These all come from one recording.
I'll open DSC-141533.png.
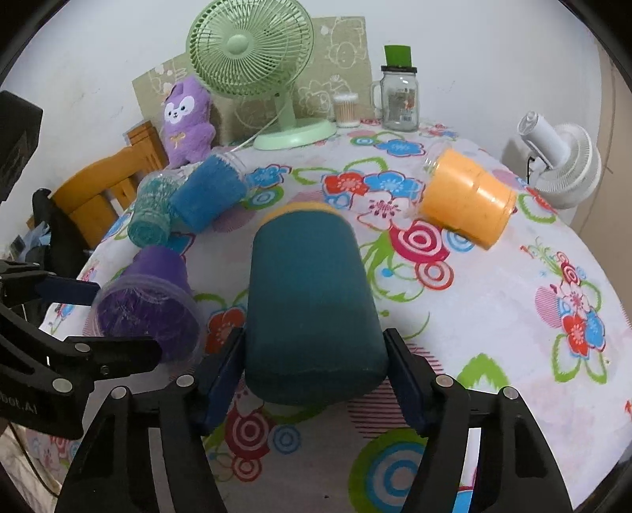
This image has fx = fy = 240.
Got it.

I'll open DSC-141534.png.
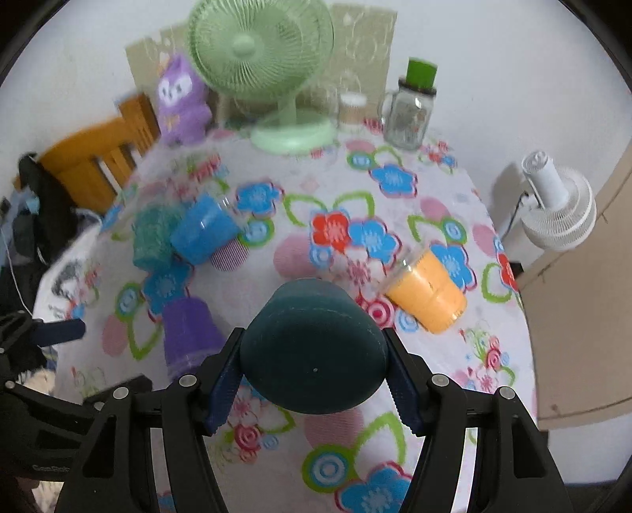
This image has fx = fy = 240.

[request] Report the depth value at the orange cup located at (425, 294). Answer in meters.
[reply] 0.21 m
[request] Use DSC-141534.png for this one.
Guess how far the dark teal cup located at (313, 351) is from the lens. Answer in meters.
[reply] 0.09 m
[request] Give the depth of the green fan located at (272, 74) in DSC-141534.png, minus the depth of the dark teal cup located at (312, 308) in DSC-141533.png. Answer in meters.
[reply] 0.15 m
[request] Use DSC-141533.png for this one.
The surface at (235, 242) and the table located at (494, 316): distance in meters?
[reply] 0.23 m
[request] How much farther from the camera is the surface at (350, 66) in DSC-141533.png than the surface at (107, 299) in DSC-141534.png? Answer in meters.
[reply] 0.15 m
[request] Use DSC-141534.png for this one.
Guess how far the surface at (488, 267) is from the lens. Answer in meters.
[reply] 0.29 m
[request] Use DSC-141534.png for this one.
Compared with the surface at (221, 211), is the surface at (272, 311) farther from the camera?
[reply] no
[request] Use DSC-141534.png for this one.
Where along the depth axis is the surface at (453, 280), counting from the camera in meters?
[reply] 0.28 m
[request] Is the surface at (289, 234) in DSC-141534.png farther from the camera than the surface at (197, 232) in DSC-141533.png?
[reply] yes
